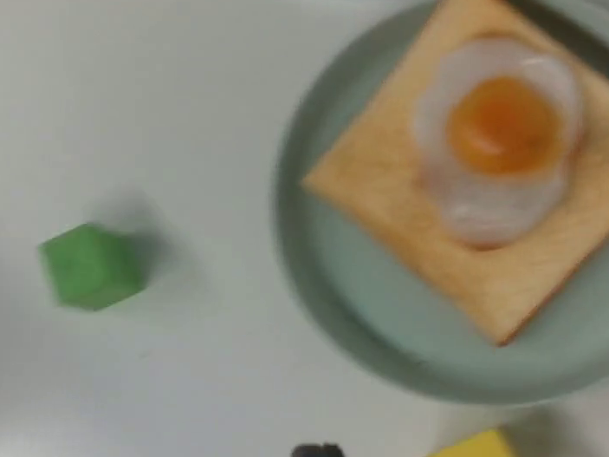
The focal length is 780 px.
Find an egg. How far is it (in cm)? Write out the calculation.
Pixel: (499, 106)
Opposite edges: (468, 244), (517, 40)
Apparent span = sqrt((517 - 468)^2 + (244 - 40)^2) = 210 px
Real span: about 8.4 cm
Distance from the camera = focal length * real span / apparent span = 780 * 8.4 / 210 = 31.2 cm
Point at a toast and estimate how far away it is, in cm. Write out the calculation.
Pixel: (502, 281)
Opposite edges: (389, 76), (600, 245)
Apparent span = sqrt((600 - 389)^2 + (245 - 76)^2) = 270 px
Real span: about 11.5 cm
Distance from the camera = focal length * real span / apparent span = 780 * 11.5 / 270 = 33.2 cm
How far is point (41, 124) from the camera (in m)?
0.463
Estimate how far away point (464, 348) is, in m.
0.356
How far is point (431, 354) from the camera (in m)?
0.362
